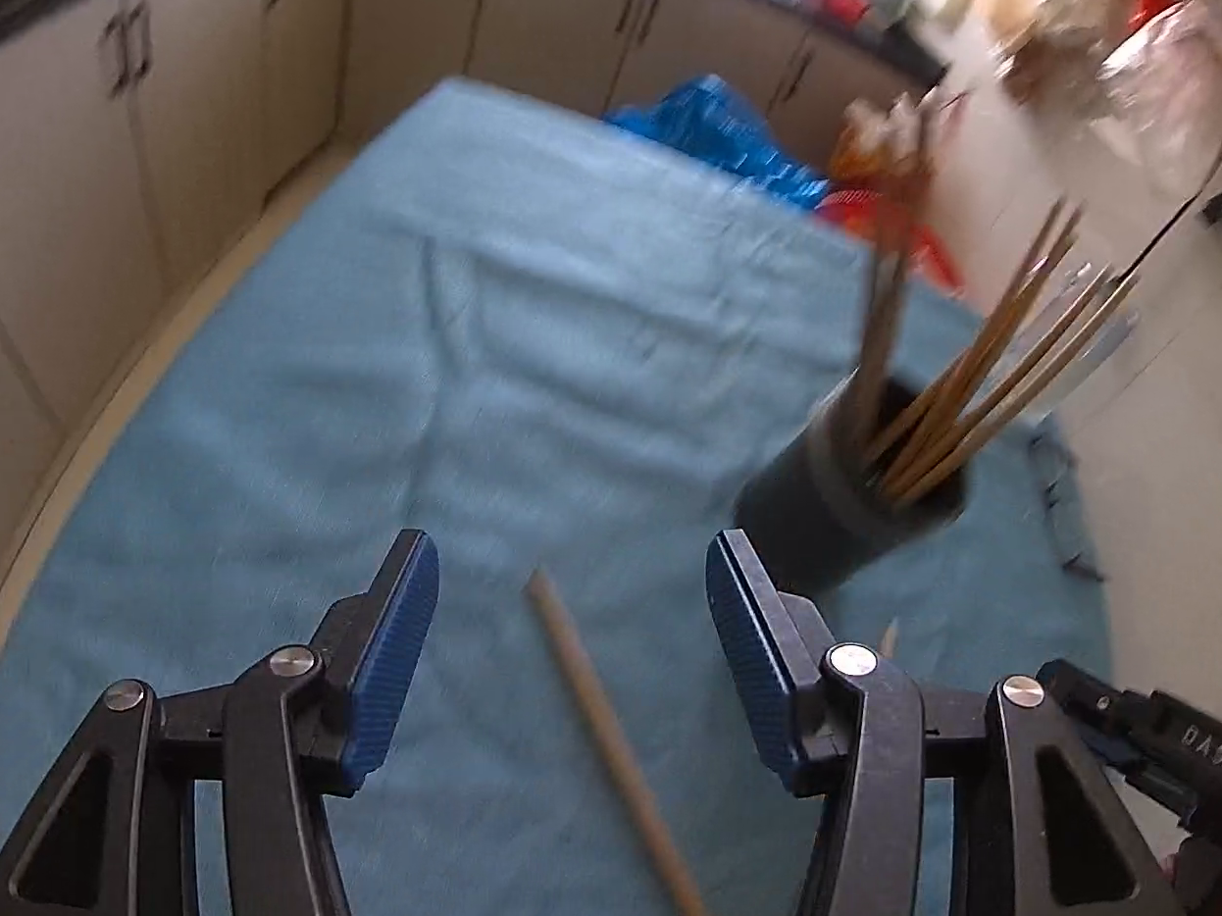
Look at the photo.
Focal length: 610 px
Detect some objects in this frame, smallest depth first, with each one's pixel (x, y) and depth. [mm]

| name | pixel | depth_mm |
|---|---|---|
| wooden chopstick | [872, 354] | 210 |
| wooden chopstick | [869, 388] | 220 |
| wooden chopstick | [968, 373] | 240 |
| dark gray cylindrical holder | [814, 516] | 248 |
| blue plastic bag | [703, 119] | 828 |
| red plastic bag | [854, 212] | 872 |

